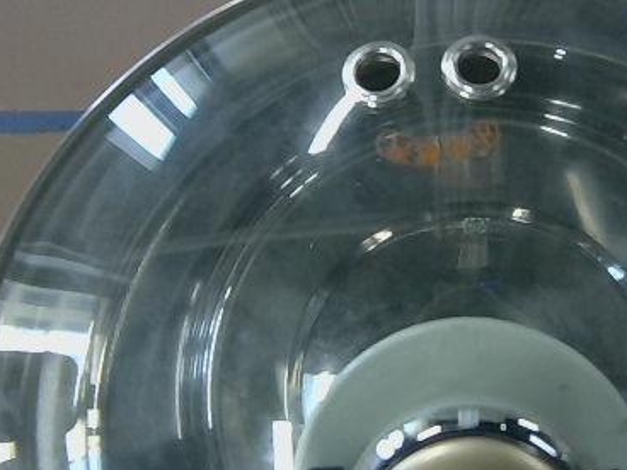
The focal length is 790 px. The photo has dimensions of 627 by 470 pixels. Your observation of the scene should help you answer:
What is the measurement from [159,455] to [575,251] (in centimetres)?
13.1

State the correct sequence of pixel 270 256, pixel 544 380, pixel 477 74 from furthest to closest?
pixel 270 256, pixel 477 74, pixel 544 380

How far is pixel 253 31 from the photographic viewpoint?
0.201 metres

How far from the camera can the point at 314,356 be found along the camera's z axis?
0.797 feet

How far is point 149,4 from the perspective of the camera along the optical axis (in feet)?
1.134

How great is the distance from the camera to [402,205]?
23.1 centimetres

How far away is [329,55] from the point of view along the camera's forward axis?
205mm

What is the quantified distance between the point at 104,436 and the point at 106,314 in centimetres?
3.3

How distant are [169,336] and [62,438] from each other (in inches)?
1.45

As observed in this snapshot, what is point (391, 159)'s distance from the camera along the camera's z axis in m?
0.222

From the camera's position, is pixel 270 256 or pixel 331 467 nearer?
pixel 331 467

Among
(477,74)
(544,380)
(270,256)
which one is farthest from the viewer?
(270,256)

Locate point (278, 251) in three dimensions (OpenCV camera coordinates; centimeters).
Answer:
(-1.0, 0.5, 23.0)

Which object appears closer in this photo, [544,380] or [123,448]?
[544,380]

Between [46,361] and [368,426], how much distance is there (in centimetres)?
9.7

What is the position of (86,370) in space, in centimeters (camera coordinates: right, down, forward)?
(-5.9, 3.5, 21.7)

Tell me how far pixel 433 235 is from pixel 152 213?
0.082 m

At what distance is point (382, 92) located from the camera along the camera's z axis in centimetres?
20.9

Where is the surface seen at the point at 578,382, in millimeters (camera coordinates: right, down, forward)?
(52, 29, 151)

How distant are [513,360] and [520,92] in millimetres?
84

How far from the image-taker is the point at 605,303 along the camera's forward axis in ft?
0.732

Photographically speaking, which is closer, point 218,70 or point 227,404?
point 218,70

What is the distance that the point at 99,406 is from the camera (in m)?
0.219
